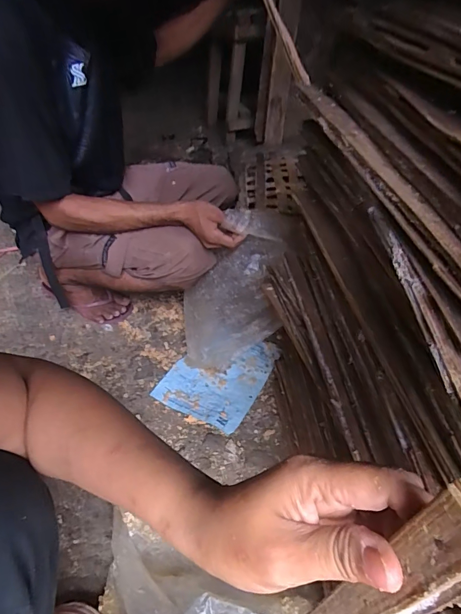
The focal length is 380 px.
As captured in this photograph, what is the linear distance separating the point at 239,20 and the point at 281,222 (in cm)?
122.0

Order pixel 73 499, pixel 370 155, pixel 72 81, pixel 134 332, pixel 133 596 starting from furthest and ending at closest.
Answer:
pixel 134 332 → pixel 72 81 → pixel 73 499 → pixel 133 596 → pixel 370 155

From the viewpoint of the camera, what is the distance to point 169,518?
0.679 ft

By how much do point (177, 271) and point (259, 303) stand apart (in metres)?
0.184

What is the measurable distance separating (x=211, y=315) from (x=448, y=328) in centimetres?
66.0

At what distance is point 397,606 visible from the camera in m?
0.147

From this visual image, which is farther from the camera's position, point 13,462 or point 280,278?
point 280,278

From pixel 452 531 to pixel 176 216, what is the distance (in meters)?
0.690

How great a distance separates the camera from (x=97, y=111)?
2.567 ft

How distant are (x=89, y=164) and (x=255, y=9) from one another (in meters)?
1.104

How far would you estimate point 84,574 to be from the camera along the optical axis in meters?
0.539

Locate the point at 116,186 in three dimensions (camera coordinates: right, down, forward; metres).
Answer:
(-0.275, -0.286, 0.924)

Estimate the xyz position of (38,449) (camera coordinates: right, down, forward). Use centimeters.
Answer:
(-14.4, 10.7, 26.6)

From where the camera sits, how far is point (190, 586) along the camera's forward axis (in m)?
0.515

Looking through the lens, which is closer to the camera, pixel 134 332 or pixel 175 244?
pixel 175 244

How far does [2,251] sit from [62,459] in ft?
4.334

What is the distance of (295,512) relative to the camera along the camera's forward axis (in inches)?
6.80

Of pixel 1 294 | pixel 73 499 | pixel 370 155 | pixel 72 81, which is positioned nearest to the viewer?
pixel 370 155

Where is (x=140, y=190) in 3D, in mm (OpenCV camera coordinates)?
(-253, -320, 1080)

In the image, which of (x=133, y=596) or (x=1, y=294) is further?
(x=1, y=294)

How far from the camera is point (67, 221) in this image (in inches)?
30.23

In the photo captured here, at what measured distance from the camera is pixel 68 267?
91.9 cm

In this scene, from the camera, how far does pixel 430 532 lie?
0.133 metres
